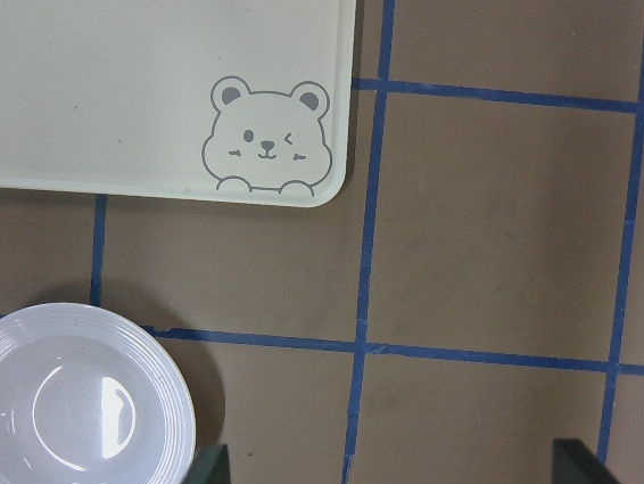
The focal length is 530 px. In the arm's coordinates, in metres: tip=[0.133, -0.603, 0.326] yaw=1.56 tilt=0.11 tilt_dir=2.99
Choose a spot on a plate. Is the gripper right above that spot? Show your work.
Plate: pixel (89, 413)
Going straight down, the gripper lands at: (357, 323)
Error right in the picture ≈ -0.248 m
Error up in the picture ≈ -0.079 m
Picture right, in the arm's axes = (cos(yaw), sin(yaw)) = (cos(1.56), sin(1.56)) = (0.011, 1.000)
Picture up, in the arm's axes = (-sin(yaw), cos(yaw)) = (-1.000, 0.011)
Move = error right * picture right + error up * picture up = -0.248 * (0.011, 1.000) + (-0.079) * (-1.000, 0.011) = (0.076, -0.249) m
Goal = tip + move = (0.133, -0.603) + (0.076, -0.249) = (0.209, -0.852) m
Distance to move = sqrt(0.076^2 + (-0.249)^2) = 0.260 m
Lined up (within 0.02 m)? 0.260 >= 0.02, so no
